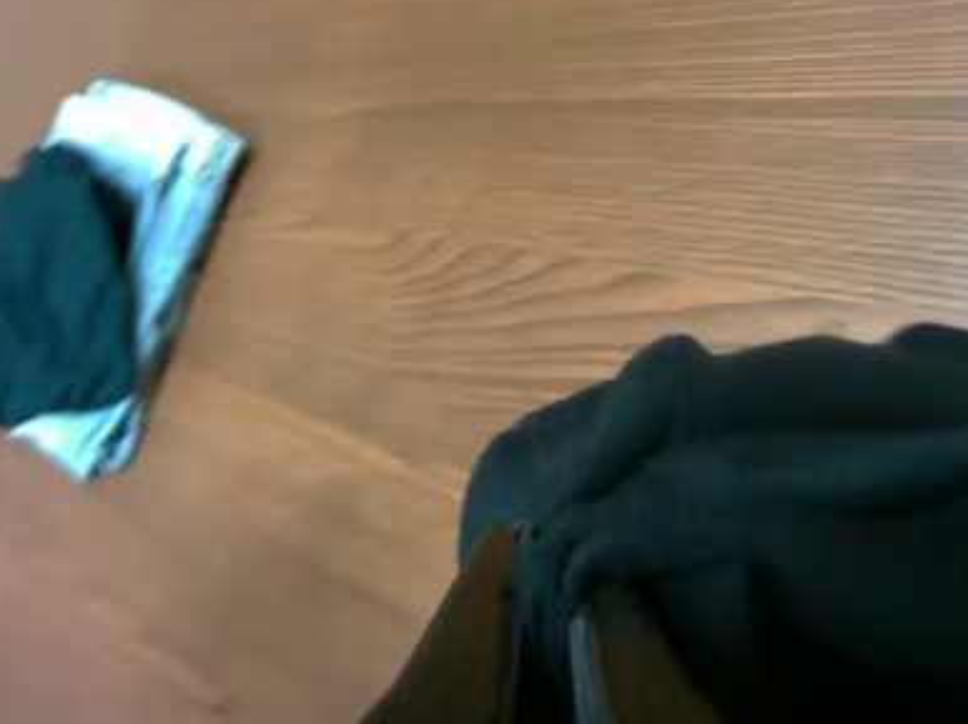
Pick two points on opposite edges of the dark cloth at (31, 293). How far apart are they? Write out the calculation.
Physical span ≈ 19.4 cm
Edge pixels: (31, 154), (31, 417)
Span in the image = 417 − 154 = 263 px
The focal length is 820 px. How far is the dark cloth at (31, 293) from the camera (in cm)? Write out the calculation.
Depth = focal length × physical span / span in the image = 820 × 19.4 / 263 = 60.5 cm
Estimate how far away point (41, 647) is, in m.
0.571
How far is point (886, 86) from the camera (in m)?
0.354
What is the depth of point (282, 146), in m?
0.601
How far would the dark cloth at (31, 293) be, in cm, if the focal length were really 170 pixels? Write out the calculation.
Depth = focal length × physical span / span in the image = 170 × 19.4 / 263 = 12.5 cm
